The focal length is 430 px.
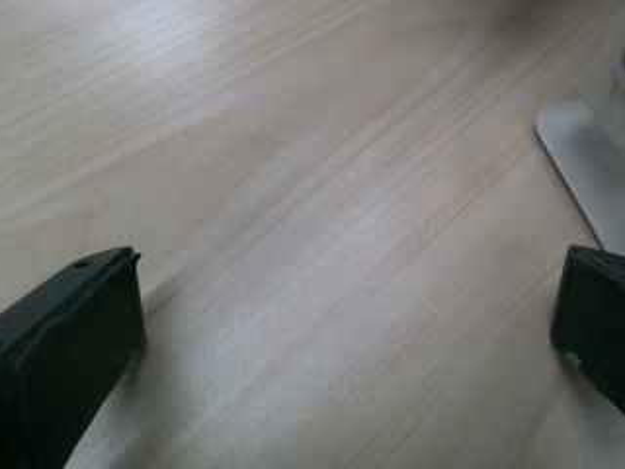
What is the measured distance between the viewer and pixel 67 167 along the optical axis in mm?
119

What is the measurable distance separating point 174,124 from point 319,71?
49 millimetres

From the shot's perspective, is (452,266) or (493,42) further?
(493,42)

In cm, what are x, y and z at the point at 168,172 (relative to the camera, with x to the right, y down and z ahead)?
(-4.1, -1.7, 11.9)

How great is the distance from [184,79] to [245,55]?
0.02 m

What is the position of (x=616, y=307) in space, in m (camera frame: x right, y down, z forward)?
(0.051, 0.012, 0.072)

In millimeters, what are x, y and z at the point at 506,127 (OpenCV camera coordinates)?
(59, -32, 129)

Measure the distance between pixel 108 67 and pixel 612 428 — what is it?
169 mm

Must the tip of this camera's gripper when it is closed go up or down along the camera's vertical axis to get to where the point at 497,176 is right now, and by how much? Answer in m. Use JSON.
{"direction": "up", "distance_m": 0.024}

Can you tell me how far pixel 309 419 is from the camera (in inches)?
3.63

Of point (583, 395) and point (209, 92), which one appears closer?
point (583, 395)

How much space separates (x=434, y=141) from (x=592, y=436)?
8.3 centimetres

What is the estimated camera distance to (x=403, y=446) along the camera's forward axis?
0.09 m

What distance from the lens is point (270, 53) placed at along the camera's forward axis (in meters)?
0.14

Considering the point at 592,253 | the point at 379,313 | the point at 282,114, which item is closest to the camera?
the point at 592,253

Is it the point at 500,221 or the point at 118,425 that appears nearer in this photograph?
the point at 118,425

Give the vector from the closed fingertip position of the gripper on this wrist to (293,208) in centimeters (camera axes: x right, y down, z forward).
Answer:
(-1.3, -1.5, 0.1)

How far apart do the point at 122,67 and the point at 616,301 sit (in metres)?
0.15

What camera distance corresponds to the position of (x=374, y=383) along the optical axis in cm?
9.6

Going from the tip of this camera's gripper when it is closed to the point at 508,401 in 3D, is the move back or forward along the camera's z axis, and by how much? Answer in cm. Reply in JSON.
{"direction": "back", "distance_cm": 1.9}

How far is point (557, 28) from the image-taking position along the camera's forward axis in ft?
0.49

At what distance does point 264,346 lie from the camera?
3.89 inches

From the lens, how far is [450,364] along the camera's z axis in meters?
0.10

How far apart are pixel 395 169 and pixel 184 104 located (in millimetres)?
67

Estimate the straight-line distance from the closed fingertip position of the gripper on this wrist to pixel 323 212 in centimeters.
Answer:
1.4

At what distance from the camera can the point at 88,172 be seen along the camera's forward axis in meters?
0.12

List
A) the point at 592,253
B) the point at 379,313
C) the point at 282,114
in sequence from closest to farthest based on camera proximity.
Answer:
the point at 592,253 → the point at 379,313 → the point at 282,114
